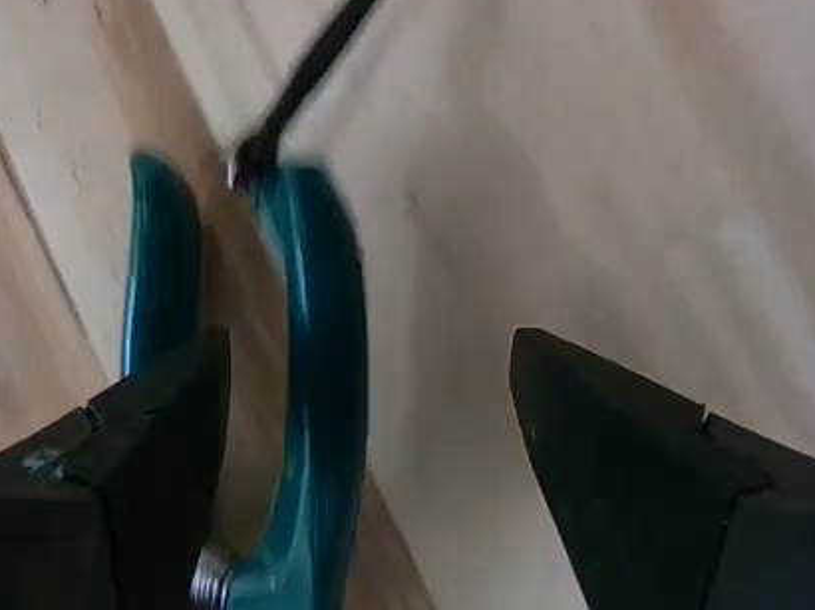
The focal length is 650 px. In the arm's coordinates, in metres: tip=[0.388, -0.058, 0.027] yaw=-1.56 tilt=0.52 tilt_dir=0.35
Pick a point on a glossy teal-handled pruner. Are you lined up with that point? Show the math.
Glossy teal-handled pruner: pixel (311, 320)
Spot straight below the gripper: (389, 366)
Offset right in the image ≈ -0.011 m
Offset up in the image ≈ 0.009 m
Image right, in the arm's axes = (cos(yaw), sin(yaw)) = (cos(-1.56), sin(-1.56)) = (0.011, -1.000)
Image up, in the arm's axes = (-sin(yaw), cos(yaw)) = (1.000, 0.011)
Move = offset right × image right + offset up × image up = -0.011 × (0.011, -1.000) + 0.009 × (1.000, 0.011) = (0.009, 0.011) m
Goal = tip + move = (0.388, -0.058) + (0.009, 0.011) = (0.397, -0.047) m
Length of the move = √(0.009² + 0.011²) = 0.014 m
Lined up (within 0.02 m)? 0.014 < 0.02, so yes
